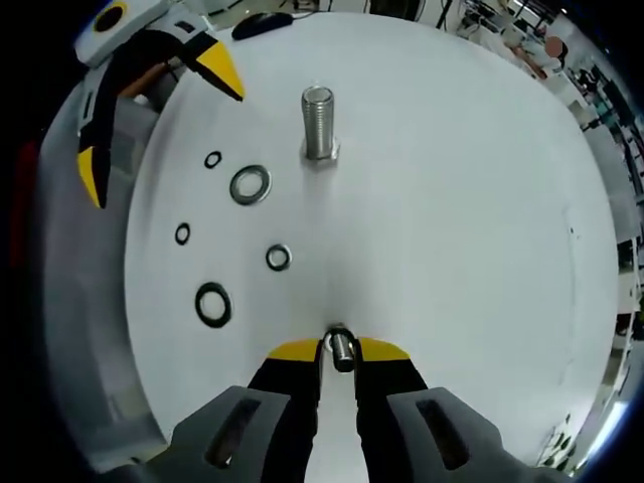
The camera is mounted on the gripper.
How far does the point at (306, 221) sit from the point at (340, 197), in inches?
about 1.2 inches
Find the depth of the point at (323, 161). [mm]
about 160 millimetres
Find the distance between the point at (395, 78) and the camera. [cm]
about 18.3 centimetres
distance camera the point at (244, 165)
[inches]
about 6.3 inches
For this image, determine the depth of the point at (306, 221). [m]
about 0.153 metres
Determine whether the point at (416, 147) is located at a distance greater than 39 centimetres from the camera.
nope
